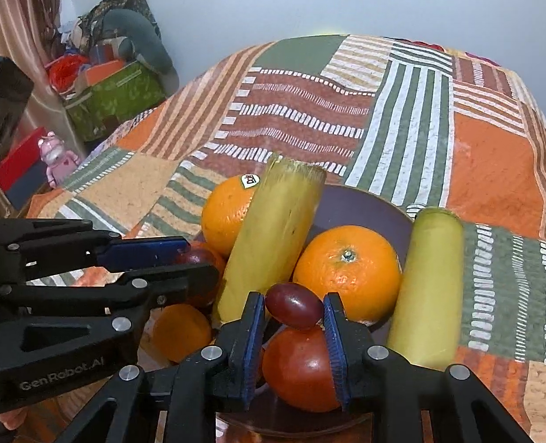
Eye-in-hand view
1. Looking from the camera, how much further away is the point at (293,84) than the red tomato at (299,374)?
A. 11.1 cm
B. 23.0 cm
B
2. What's the camera depth reading for the small red grape at (293,305)?
A. 10.8 cm
B. 6.0 cm
A
3. So how far away from us is the point at (221,180) in this picture?
A. 43.0 cm
B. 30.1 cm
B
4. camera to the point at (328,315) distance pls
A. 21.0 cm
B. 2.2 cm
C. 9.9 cm
D. 4.7 cm
C
5. how far away is the point at (417,259) from the camera in this shot
A. 24.7 cm
B. 12.9 cm
C. 47.2 cm
B
6. How far is the point at (140,314) from me, looking through this camera?
A. 9.0 cm
B. 50.7 cm
C. 16.0 cm
D. 28.5 cm
A
7. Give me the range from the camera to the point at (286,335).
A. 12.2 cm
B. 5.8 cm
A
8. Tell me the distance from the camera to the point at (220,157).
A. 32.1 cm
B. 154.9 cm
C. 70.5 cm
A
